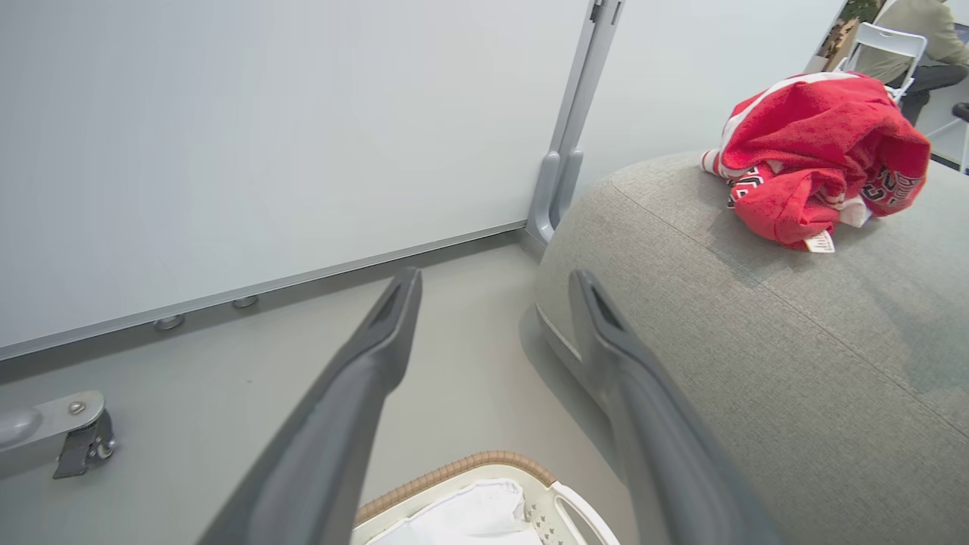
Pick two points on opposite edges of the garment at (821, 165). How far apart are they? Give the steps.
Actual size ≈ 14.8 cm
Endpoints: (776, 83), (853, 224)
Size in pixels = √((853 − 776)² + (224 − 83)²) = 161 px
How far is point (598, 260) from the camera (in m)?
0.431
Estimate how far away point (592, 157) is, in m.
0.805
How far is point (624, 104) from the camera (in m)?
0.754
